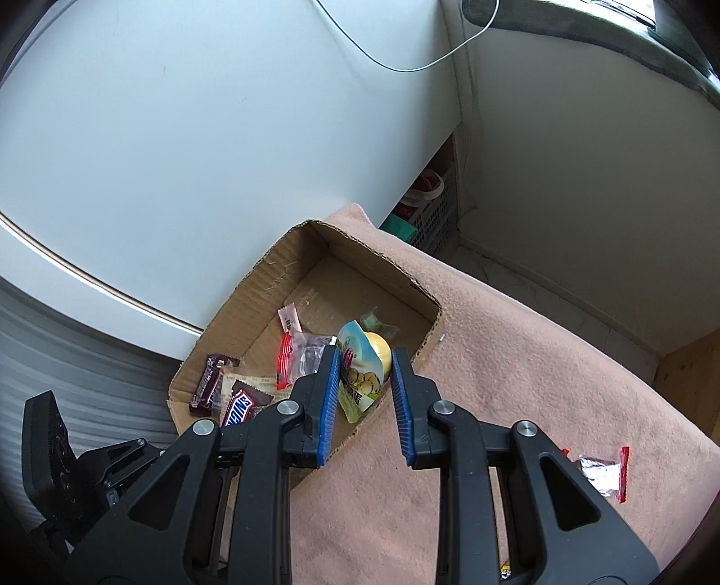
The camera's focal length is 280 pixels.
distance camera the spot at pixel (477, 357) 219 millimeters
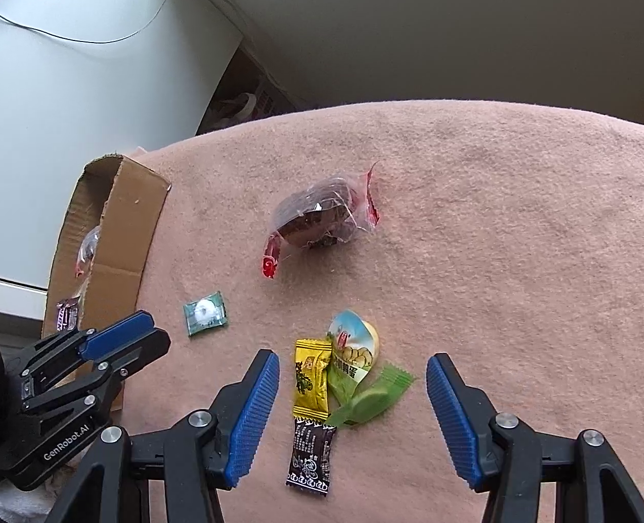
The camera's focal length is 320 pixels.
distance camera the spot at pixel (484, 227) 147 millimeters
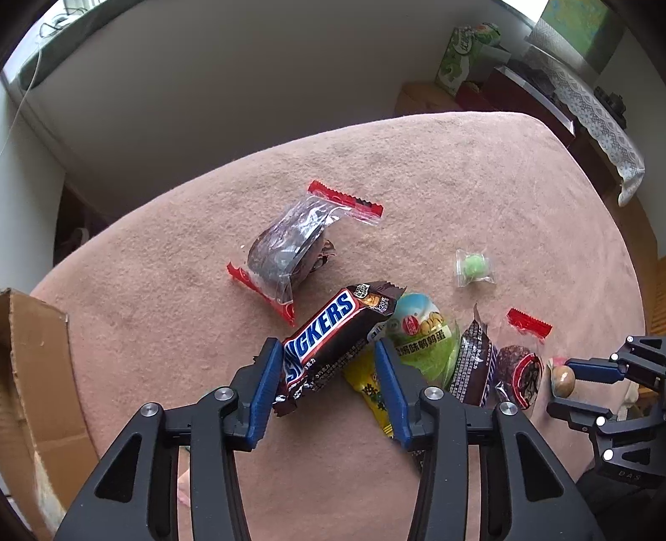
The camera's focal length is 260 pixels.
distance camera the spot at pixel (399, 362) 94 millimeters
